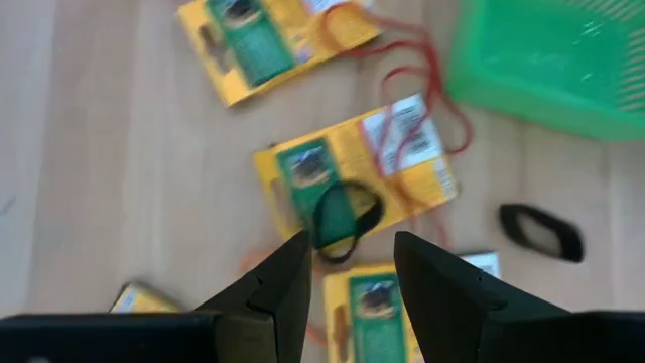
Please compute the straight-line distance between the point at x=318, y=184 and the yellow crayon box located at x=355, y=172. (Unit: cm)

2.3 cm.

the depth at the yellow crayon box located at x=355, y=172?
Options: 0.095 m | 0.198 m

0.198 m

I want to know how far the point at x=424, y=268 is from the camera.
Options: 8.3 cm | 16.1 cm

8.3 cm

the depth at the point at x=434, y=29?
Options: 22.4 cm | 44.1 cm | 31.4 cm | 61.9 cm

22.4 cm

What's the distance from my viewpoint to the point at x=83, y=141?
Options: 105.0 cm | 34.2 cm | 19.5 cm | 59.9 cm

19.5 cm

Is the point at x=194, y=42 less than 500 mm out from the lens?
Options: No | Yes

Yes

